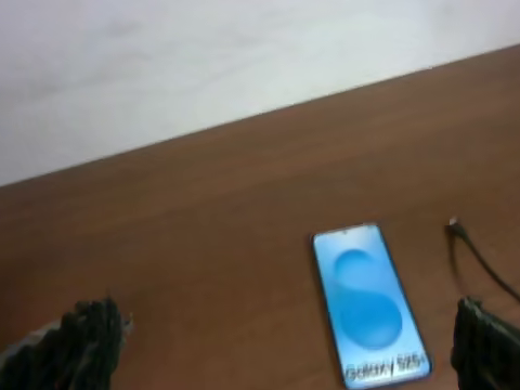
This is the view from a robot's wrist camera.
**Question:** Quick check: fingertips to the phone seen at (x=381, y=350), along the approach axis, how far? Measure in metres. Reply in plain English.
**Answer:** For the fingertips to be even with the phone, the arm must advance 0.145m.

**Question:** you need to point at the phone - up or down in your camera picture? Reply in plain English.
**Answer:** In the wrist camera image, pointing straight at the phone requires the gripper to move down.

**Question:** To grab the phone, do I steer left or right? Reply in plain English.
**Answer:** Compared with the jaws, the phone is off to the right.

